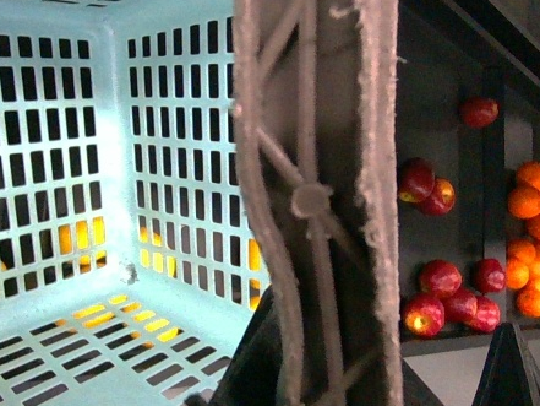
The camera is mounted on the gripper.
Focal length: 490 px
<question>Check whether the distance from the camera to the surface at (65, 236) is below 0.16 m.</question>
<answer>no</answer>
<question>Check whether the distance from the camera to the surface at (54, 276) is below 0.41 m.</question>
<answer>yes</answer>
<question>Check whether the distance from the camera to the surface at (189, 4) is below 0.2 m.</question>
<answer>no</answer>
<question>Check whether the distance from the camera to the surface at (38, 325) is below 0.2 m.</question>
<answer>no</answer>
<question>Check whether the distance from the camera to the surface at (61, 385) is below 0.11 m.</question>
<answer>no</answer>
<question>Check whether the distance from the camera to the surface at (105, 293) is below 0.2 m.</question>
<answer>no</answer>
